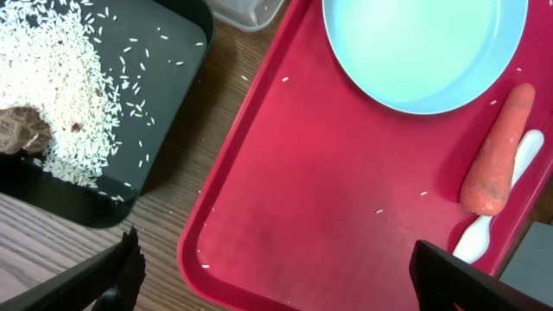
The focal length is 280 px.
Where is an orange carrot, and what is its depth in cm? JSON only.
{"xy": [486, 184], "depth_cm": 25.1}
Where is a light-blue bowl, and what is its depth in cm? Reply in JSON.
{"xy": [425, 50], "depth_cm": 25.7}
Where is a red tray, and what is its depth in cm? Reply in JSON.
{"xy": [290, 246], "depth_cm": 26.6}
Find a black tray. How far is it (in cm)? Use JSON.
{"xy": [183, 17], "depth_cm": 22.9}
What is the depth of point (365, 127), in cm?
26.1
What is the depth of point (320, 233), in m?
0.269
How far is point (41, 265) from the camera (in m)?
0.242
